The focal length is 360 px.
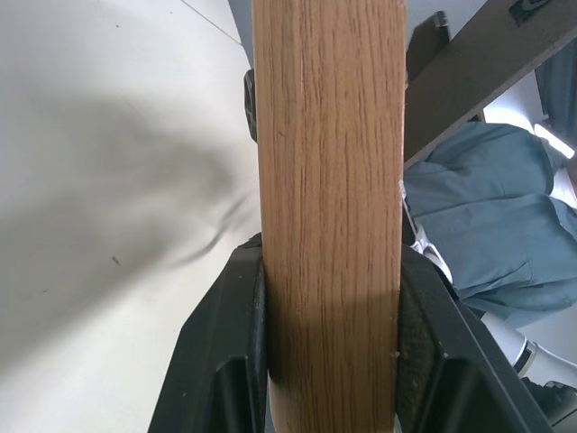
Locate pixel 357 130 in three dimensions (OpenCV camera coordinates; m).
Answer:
(0.013, -0.017, 0.068)

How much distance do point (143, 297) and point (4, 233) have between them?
8.2cm

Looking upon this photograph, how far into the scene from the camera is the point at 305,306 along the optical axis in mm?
71

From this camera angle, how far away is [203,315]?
64mm

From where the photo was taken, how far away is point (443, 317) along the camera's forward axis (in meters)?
0.061

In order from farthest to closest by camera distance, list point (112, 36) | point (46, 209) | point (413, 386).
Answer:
point (112, 36), point (46, 209), point (413, 386)

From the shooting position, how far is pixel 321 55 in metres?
0.067

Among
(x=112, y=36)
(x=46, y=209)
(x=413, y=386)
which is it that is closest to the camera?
(x=413, y=386)

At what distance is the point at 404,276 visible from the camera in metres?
0.072

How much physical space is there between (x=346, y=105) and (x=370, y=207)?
2.0 centimetres

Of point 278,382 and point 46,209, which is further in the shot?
point 46,209

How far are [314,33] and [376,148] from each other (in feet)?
0.081

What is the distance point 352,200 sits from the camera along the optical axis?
0.069 meters

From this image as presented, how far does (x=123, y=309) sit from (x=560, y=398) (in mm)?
294

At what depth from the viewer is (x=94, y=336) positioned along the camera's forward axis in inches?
6.84

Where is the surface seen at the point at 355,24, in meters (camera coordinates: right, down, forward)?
(0.013, -0.036, 0.066)

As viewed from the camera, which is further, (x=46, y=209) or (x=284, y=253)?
(x=46, y=209)

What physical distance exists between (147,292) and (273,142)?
0.178 metres

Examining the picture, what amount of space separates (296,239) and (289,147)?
0.018 m

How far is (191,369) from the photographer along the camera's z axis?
58 mm

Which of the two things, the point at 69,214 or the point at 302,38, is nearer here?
the point at 302,38

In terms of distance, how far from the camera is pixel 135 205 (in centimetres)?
23.6

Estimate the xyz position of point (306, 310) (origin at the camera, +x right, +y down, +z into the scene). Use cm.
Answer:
(0.4, 1.8, 7.1)
